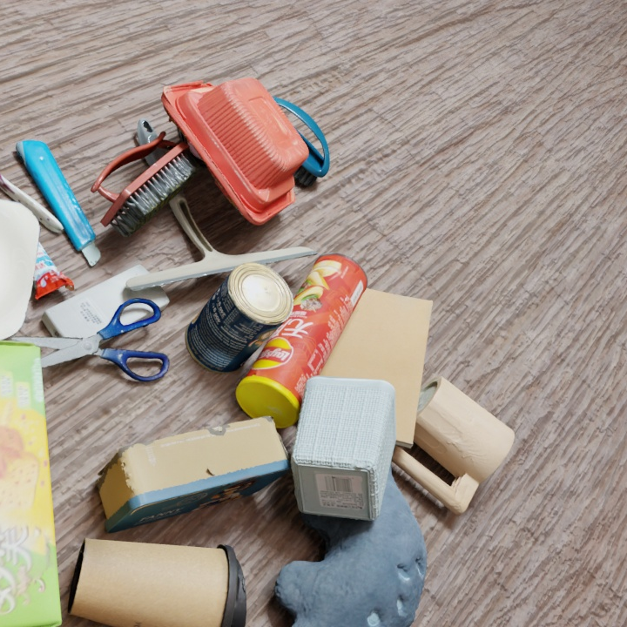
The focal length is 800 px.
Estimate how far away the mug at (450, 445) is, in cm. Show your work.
Edges: (421, 390), (507, 455)
Real span parallel to the image plane ≈ 12.3 cm
Span in the image = √((507 − 421)² + (455 − 390)²) = 108 px
Depth = focal length × real span ÷ span in the image = 800 × 12.3 ÷ 108 = 91.1 cm
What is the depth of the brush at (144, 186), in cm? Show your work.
Edges: (100, 223), (186, 142)
Real span parallel to the image plane ≈ 12.8 cm
Span in the image = √((186 − 100)² + (223 − 142)²) = 118 px
Depth = focal length × real span ÷ span in the image = 800 × 12.8 ÷ 118 = 86.8 cm
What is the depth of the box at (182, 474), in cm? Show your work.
Edges: (99, 496), (284, 446)
Real span parallel to the image plane ≈ 17.6 cm
Span in the image = √((284 − 99)² + (496 − 446)²) = 192 px
Depth = focal length × real span ÷ span in the image = 800 × 17.6 ÷ 192 = 73.3 cm
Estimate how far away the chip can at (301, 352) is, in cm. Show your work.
Edges: (343, 255), (259, 417)
Real span parallel to the image plane ≈ 20.2 cm
Span in the image = √((343 − 259)² + (417 − 255)²) = 182 px
Depth = focal length × real span ÷ span in the image = 800 × 20.2 ÷ 182 = 88.8 cm
